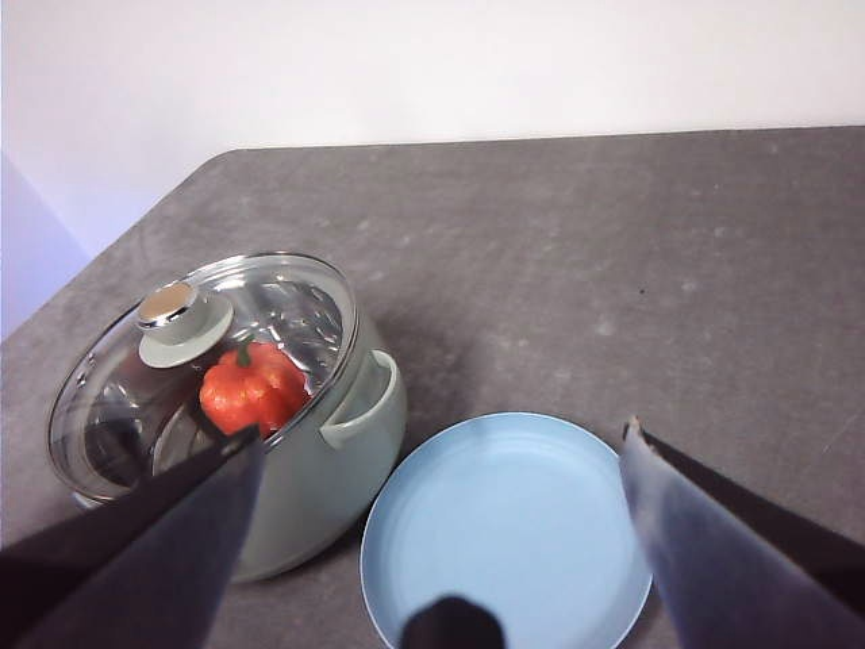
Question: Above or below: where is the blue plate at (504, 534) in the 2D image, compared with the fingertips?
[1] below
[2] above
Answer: 1

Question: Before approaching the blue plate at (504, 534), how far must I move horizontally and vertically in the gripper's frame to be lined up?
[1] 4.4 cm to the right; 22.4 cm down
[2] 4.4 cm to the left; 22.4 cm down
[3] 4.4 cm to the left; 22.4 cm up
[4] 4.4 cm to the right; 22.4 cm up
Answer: 1

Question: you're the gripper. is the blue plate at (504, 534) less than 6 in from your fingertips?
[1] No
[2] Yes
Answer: 1

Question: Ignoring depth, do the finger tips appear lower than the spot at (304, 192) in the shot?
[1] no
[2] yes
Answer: 2

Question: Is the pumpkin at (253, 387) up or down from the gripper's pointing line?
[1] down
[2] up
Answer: 1

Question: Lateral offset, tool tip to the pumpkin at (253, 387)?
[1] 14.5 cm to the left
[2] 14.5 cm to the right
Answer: 1

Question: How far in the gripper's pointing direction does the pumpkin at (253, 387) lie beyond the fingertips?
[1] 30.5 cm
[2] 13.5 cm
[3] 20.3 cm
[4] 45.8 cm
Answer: 1

